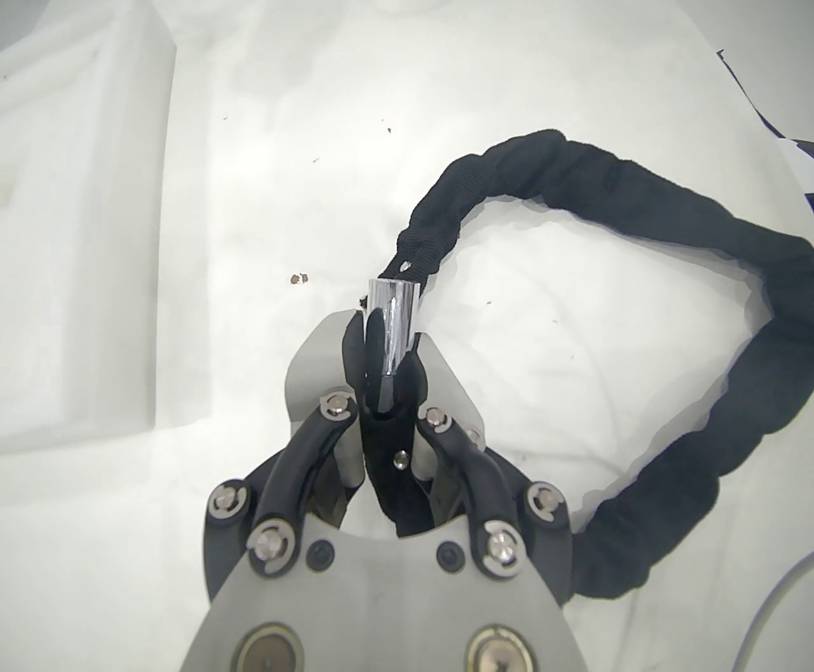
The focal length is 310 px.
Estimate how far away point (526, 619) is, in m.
0.049
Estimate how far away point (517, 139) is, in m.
0.142
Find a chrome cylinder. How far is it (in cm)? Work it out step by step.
Location: (391, 300)
Endpoints: (381, 412), (395, 280)
Span in the image = √((395 − 381)² + (412 − 280)²) = 133 px
Physical span ≈ 4.8 cm
Depth = focal length × physical span / span in the image = 310 × 4.8 / 133 = 11.2 cm
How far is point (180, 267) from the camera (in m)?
0.169
